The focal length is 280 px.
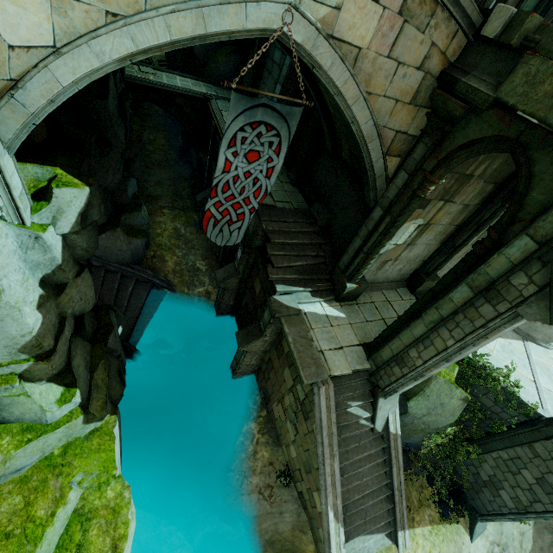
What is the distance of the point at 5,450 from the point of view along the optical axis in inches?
248

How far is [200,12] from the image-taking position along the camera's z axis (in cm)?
435

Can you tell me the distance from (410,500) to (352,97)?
42.7 ft

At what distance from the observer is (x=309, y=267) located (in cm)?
1062

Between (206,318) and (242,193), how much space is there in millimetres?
8810

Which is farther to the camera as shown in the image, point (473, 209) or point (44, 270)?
point (473, 209)

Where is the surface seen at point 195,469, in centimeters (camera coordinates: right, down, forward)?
(-301, 720, 1030)

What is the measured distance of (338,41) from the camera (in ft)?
17.4

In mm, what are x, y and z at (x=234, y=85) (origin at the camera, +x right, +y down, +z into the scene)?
(-765, -3493, 5047)

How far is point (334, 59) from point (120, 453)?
12.2 metres

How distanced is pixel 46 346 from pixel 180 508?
290 inches

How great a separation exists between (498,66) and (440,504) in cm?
1321

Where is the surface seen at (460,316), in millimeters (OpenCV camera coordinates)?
(4272, 930, 6402)

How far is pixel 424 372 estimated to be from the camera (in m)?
7.48

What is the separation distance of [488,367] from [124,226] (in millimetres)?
16156

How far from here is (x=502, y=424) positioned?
10.0 m

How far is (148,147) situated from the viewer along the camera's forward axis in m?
20.5

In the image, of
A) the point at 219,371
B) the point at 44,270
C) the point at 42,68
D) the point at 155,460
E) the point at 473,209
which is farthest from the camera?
the point at 219,371

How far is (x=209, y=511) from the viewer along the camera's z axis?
31.6 ft

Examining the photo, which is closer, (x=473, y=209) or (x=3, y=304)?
(x=3, y=304)

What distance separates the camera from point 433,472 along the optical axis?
10664 mm

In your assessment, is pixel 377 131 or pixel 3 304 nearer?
pixel 3 304

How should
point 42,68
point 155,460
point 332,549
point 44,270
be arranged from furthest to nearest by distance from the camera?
point 155,460
point 332,549
point 44,270
point 42,68
